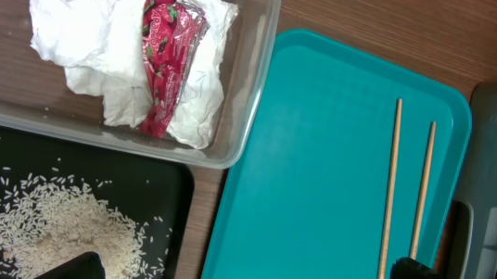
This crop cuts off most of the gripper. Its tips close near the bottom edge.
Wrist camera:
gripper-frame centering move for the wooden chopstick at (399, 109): 19 cm to the right / 4 cm down.
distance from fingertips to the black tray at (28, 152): 30 cm.
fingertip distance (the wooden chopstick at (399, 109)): 37 cm.
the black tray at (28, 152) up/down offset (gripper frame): 5 cm down.
